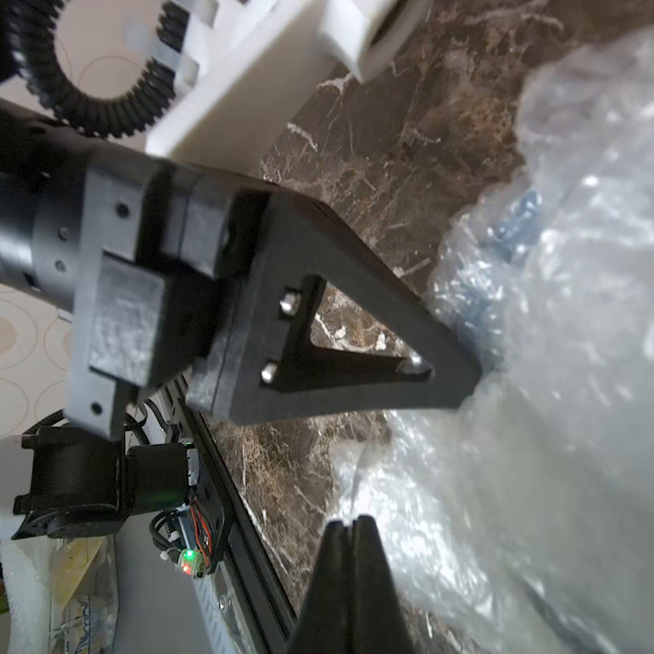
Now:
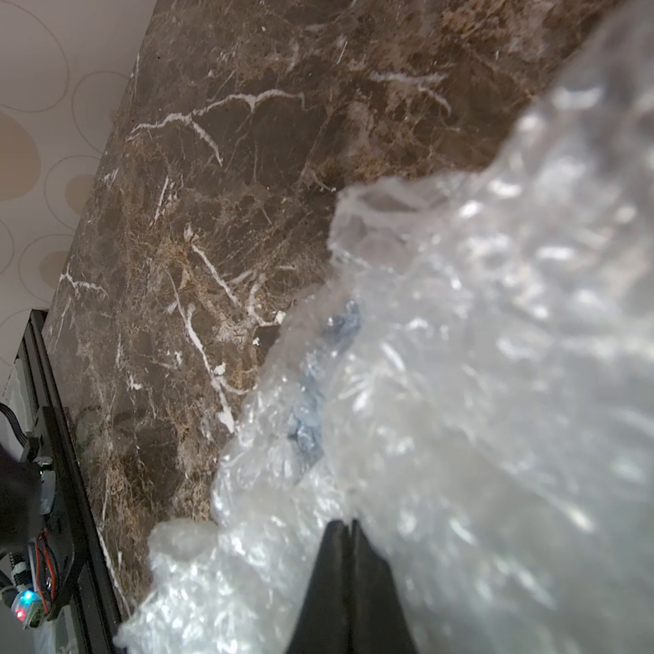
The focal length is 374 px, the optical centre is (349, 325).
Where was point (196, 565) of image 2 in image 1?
[381, 466]
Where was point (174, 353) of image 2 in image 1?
hidden
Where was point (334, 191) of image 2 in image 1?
[439, 140]
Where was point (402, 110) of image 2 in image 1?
[505, 43]
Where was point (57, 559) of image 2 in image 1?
[210, 520]
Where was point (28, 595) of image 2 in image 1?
[189, 552]
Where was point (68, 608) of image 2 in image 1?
[223, 564]
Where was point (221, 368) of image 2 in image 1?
[341, 332]
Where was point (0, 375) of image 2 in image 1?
hidden
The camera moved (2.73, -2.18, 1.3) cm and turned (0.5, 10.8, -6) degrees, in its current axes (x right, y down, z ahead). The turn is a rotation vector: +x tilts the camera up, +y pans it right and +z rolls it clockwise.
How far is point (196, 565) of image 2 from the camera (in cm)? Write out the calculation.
Same point in image 1: (381, 466)
Lens distortion: small, but non-square pixels can throw off triangulation
Depth by eye ~ 11.1 cm
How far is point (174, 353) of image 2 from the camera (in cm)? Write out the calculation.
Same point in image 1: hidden, so can't triangulate
Depth by eye ~ 27.3 cm
